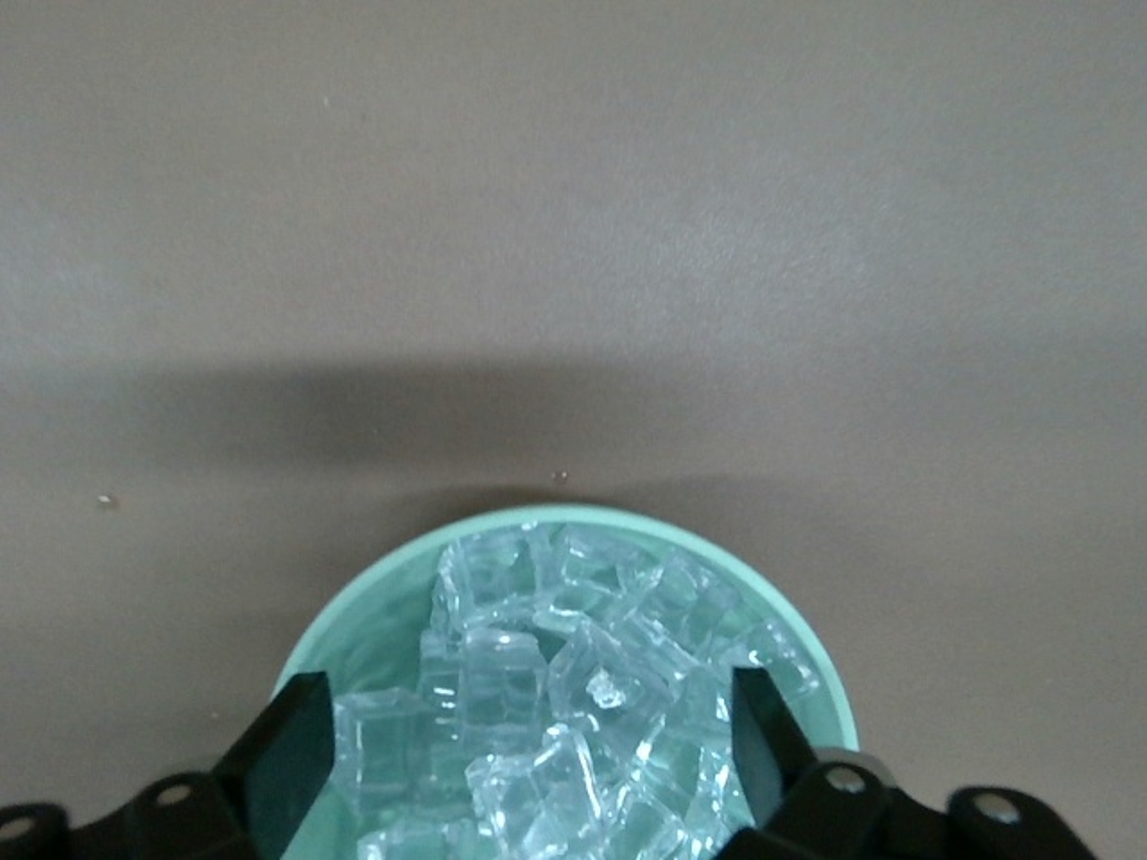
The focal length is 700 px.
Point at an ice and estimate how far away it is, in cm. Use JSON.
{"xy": [380, 726], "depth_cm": 16.9}
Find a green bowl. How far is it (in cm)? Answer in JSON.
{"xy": [361, 640], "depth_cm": 16.8}
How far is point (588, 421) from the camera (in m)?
0.193
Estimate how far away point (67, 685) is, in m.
0.203
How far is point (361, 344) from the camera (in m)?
0.189
